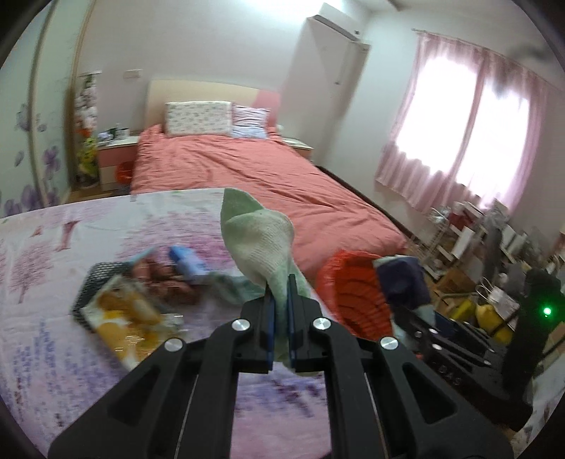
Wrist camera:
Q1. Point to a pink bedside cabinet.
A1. 113,159

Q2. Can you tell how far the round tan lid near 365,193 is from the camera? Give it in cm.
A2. This photo doesn't show any round tan lid.

